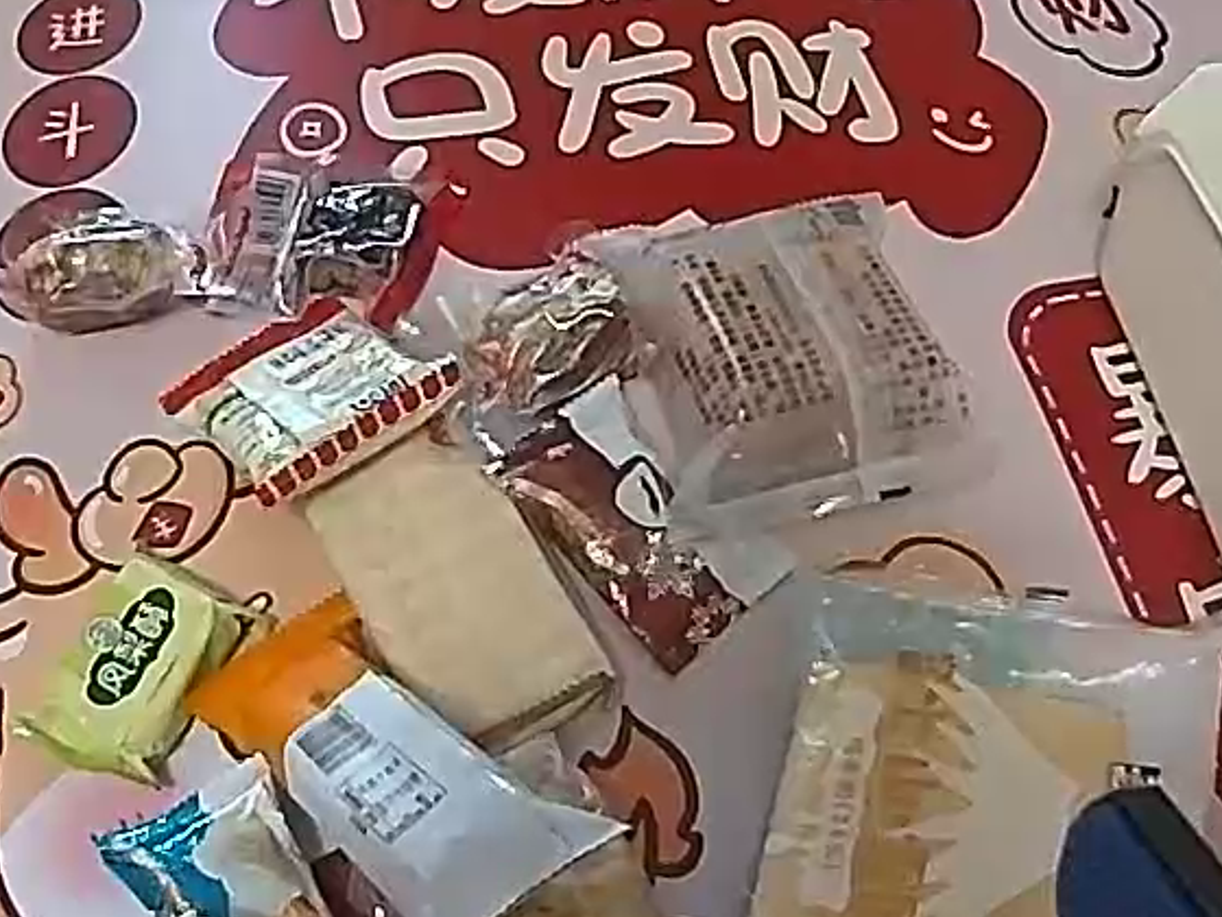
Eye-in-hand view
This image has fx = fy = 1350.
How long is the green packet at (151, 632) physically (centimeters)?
roughly 6 cm

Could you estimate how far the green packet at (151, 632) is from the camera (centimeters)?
roughly 36 cm

